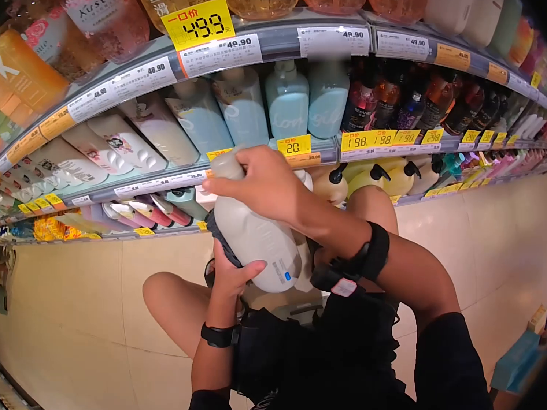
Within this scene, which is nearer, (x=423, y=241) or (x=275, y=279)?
(x=275, y=279)

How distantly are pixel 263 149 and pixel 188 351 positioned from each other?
0.412 meters

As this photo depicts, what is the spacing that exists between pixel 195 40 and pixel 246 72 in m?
0.130

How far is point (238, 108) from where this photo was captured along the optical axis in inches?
13.69

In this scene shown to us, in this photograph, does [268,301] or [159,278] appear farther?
[268,301]

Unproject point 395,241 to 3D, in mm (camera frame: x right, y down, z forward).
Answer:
(136, 40, 222)

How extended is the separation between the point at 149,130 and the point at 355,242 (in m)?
0.376

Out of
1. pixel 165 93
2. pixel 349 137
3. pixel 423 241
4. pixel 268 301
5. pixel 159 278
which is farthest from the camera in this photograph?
pixel 423 241

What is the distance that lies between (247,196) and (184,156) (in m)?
0.285

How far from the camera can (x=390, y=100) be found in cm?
39.4

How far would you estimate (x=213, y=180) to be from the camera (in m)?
0.245

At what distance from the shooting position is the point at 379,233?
8.73 inches

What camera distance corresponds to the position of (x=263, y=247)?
0.283m

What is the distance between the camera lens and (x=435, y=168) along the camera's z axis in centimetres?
57.1

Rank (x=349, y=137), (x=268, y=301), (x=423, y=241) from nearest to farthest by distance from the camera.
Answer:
(x=349, y=137) → (x=268, y=301) → (x=423, y=241)

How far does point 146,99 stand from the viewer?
282 millimetres

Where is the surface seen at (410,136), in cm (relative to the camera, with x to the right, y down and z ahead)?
(33.3, -15.7, 45.0)

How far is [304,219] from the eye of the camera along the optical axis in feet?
0.701

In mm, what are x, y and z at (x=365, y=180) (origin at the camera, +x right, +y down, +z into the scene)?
(276, -72, 635)

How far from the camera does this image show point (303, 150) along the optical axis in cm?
47.1

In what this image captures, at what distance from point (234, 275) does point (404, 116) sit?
0.453m

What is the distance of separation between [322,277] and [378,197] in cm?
24.8

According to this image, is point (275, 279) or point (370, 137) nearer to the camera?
point (275, 279)
